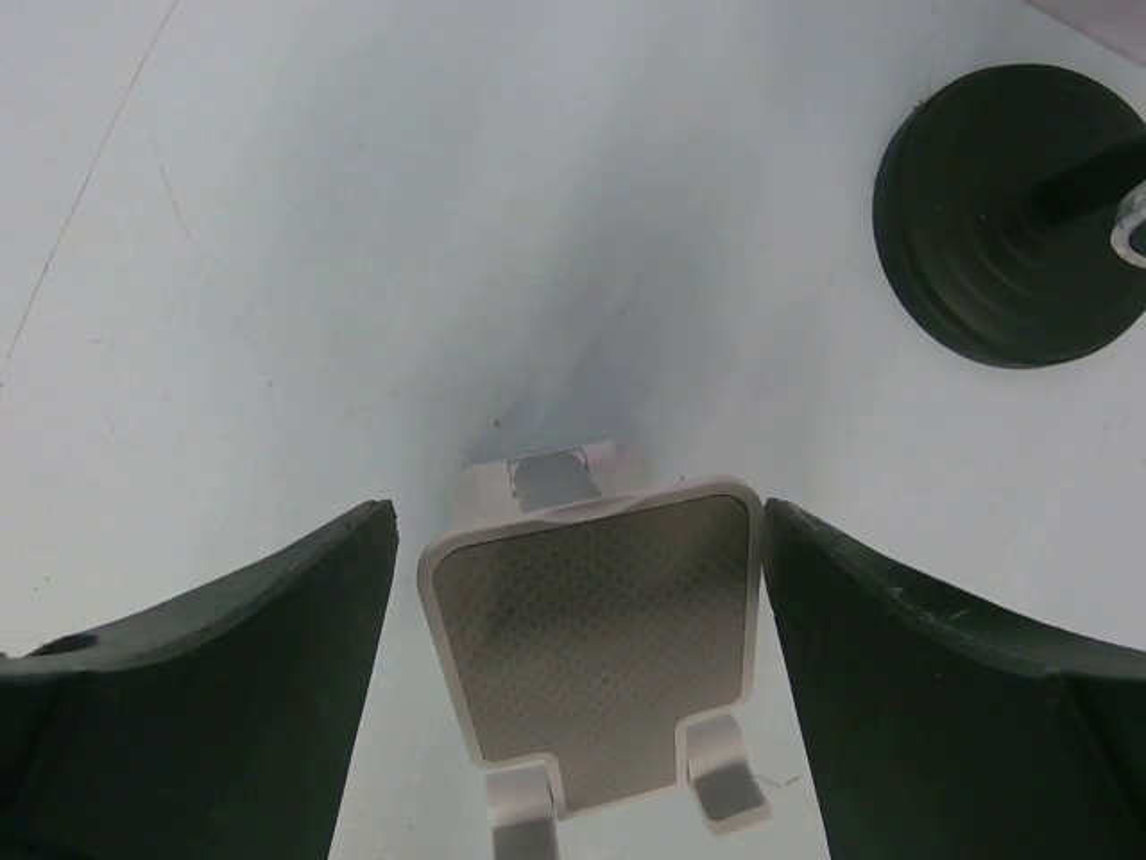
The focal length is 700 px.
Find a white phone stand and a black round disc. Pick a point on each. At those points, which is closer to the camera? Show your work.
White phone stand: at (591, 647), depth: about 14.4 cm
Black round disc: at (1012, 215), depth: about 25.1 cm
Depths: 14.4 < 25.1
Closer to the camera: white phone stand
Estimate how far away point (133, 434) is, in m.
0.225
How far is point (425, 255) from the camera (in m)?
0.238
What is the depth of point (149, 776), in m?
0.067
